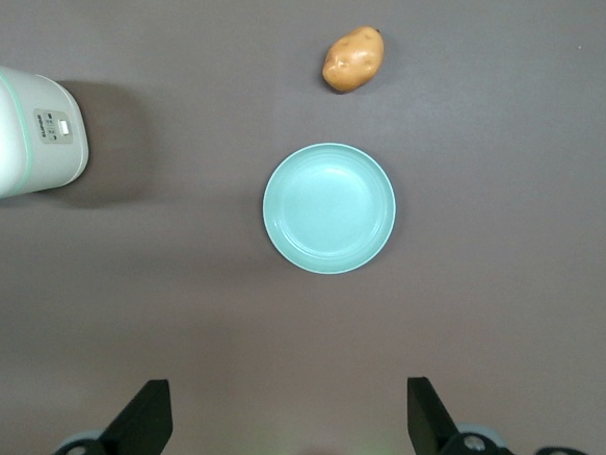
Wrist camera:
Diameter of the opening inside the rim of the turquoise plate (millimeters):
182
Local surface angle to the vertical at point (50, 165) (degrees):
2
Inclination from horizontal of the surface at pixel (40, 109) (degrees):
87
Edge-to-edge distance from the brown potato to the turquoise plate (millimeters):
71
